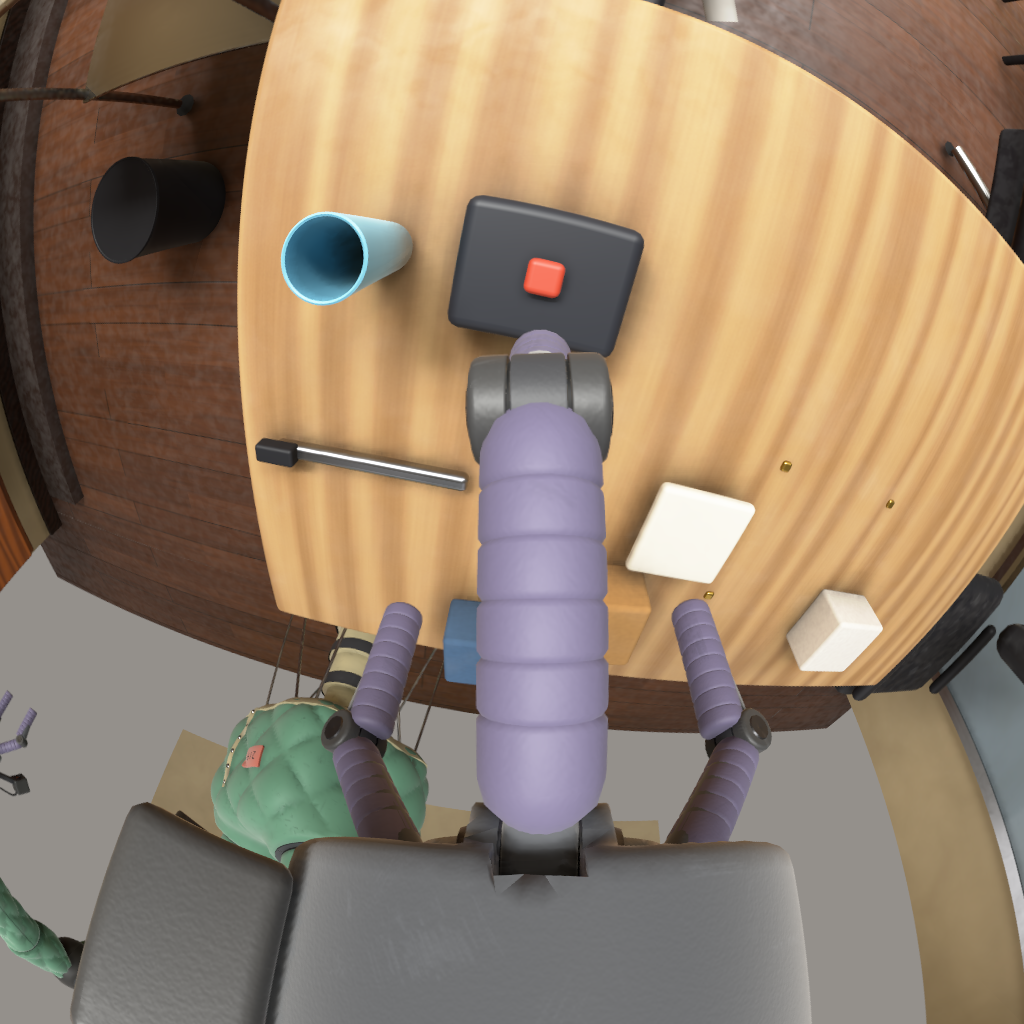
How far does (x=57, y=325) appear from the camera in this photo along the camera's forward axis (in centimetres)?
93.9

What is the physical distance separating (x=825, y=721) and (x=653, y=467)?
3075 millimetres

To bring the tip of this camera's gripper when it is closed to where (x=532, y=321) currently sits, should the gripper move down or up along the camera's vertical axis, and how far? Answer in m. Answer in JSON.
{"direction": "up", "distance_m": 0.117}

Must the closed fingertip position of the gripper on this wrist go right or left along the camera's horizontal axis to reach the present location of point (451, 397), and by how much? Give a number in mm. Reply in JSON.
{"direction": "left", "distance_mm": 52}

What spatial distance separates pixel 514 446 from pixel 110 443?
2.02 meters

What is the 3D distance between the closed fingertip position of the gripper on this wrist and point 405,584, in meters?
0.31

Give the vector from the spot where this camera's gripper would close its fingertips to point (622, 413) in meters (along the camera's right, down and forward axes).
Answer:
(0.067, -0.080, 0.167)

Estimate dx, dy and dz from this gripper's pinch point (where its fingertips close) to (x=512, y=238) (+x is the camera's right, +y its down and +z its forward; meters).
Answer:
(-0.010, -0.156, 0.073)

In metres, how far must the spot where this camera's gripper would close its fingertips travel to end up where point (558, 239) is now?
0.17

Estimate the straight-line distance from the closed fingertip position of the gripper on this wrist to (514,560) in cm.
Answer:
9.2

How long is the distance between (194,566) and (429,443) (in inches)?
74.04

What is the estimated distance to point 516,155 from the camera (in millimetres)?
202

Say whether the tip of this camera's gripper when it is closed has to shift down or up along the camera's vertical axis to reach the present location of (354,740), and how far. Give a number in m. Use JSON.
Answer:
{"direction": "down", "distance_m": 0.052}

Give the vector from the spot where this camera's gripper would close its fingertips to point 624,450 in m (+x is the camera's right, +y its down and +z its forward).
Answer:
(0.072, -0.056, 0.184)

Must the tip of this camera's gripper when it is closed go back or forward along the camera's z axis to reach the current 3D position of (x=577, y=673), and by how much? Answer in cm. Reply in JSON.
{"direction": "back", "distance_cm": 9.4}

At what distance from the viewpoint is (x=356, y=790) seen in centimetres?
8.9

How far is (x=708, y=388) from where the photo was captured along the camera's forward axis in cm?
28.2

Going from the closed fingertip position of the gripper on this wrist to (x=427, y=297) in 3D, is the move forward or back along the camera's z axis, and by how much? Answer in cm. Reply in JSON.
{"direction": "forward", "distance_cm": 12.7}

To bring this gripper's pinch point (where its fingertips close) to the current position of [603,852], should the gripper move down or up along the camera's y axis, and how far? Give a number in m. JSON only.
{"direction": "down", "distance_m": 0.022}

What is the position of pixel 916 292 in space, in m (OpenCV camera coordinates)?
(0.313, -0.170, 0.211)
